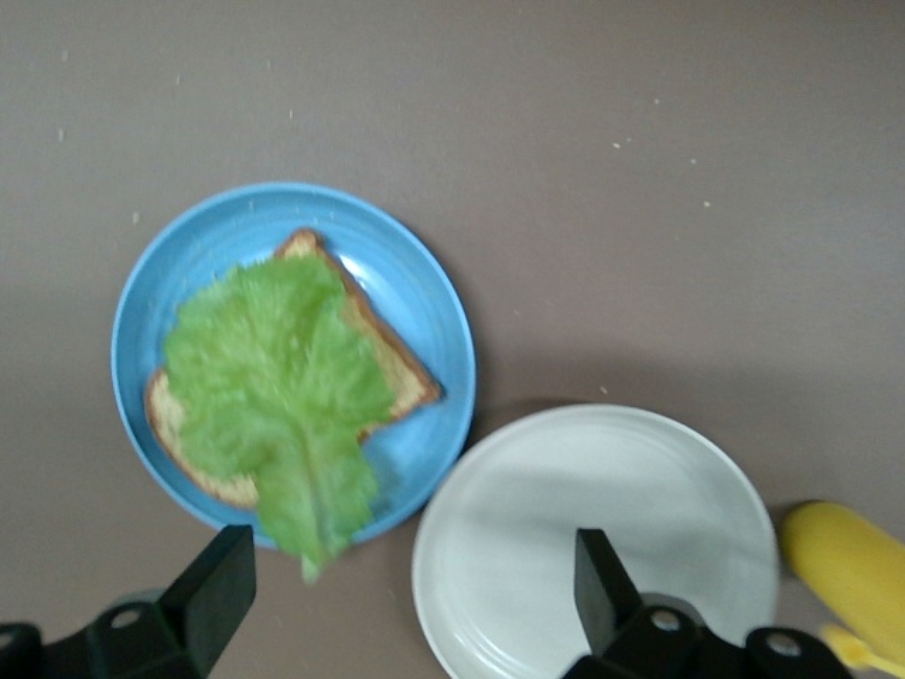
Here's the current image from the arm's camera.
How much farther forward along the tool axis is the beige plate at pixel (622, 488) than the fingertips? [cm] 14 centimetres.
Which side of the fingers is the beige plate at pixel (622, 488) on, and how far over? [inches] 4 inches to the right.
